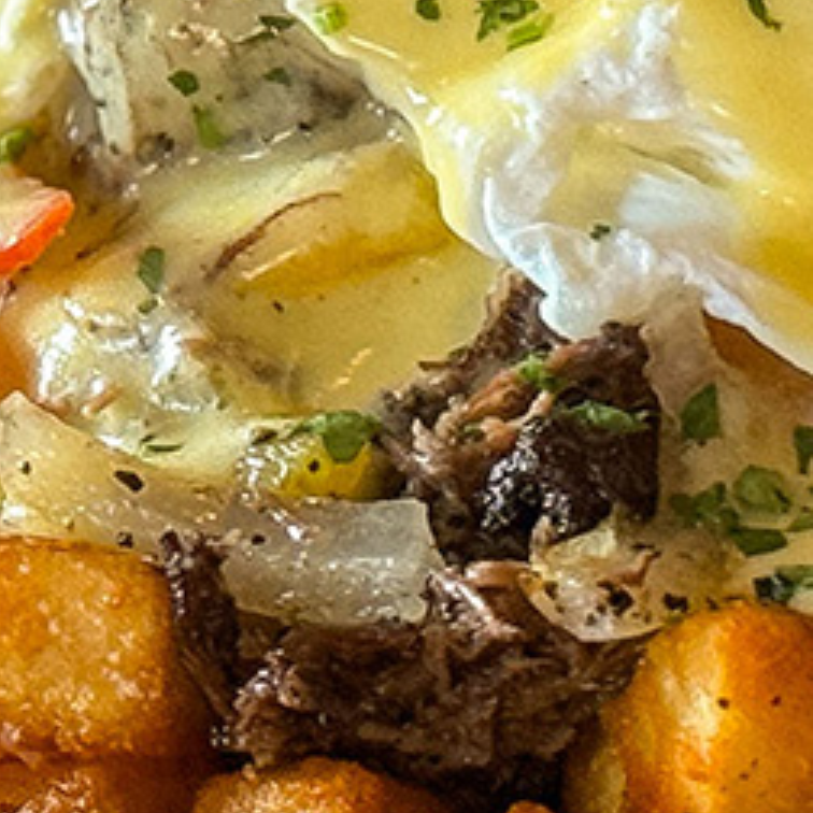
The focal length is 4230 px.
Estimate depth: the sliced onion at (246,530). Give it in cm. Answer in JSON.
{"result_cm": 25.6}
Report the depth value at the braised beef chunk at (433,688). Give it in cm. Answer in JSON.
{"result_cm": 25.1}
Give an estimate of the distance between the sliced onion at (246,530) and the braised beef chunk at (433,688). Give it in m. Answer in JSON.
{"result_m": 0.015}
